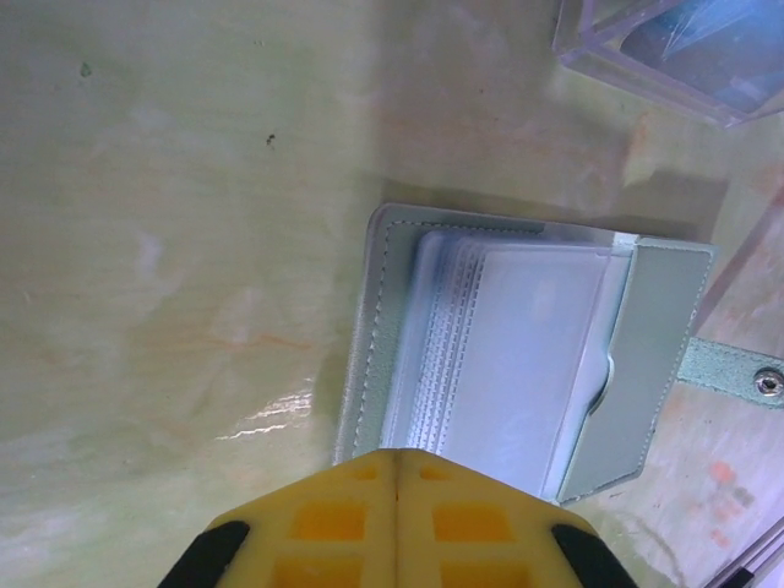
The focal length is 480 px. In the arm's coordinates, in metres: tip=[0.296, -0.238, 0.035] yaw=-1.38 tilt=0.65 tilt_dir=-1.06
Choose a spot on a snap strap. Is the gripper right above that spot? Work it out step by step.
Snap strap: pixel (735, 374)
Spot straight below the gripper: (358, 410)
Error right in the picture ≈ 0.173 m
Error up in the picture ≈ -0.036 m, ignoring height (the point only appears above the landing spot because of the viewpoint)
Picture right, in the arm's axes = (cos(yaw), sin(yaw)) = (cos(-1.38), sin(-1.38)) = (0.190, -0.982)
Picture up, in the arm's axes = (-sin(yaw), cos(yaw)) = (0.982, 0.190)
Move = error right × picture right + error up × picture up = 0.173 × (0.190, -0.982) + (-0.036) × (0.982, 0.190) = (-0.002, -0.177) m
Goal = tip + move = (0.296, -0.238) + (-0.002, -0.177) = (0.294, -0.415) m
Distance to move = √((-0.002)² + (-0.177)²) = 0.177 m
Lined up (within 0.02 m)? 0.177 ≥ 0.02, so no
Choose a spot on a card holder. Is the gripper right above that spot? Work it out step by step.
Card holder: pixel (527, 368)
Spot straight below the gripper: (358, 410)
Error right in the picture ≈ 0.049 m
Error up in the picture ≈ -0.001 m
Picture right, in the arm's axes = (cos(yaw), sin(yaw)) = (cos(-1.38), sin(-1.38)) = (0.190, -0.982)
Picture up, in the arm's axes = (-sin(yaw), cos(yaw)) = (0.982, 0.190)
Move = error right × picture right + error up × picture up = 0.049 × (0.190, -0.982) + (-0.001) × (0.982, 0.190) = (0.008, -0.048) m
Goal = tip + move = (0.296, -0.238) + (0.008, -0.048) = (0.304, -0.286) m
Distance to move = √(0.008² + (-0.048)²) = 0.049 m
Lined up (within 0.02 m)? 0.049 ≥ 0.02, so no
